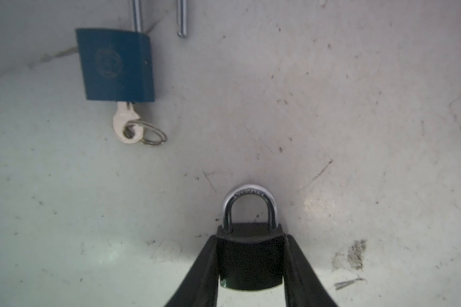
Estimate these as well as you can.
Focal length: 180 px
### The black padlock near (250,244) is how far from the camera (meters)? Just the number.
0.081

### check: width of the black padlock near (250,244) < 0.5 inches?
no

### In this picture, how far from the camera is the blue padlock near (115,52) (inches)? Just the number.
2.6

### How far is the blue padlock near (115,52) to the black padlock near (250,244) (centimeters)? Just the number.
9.0

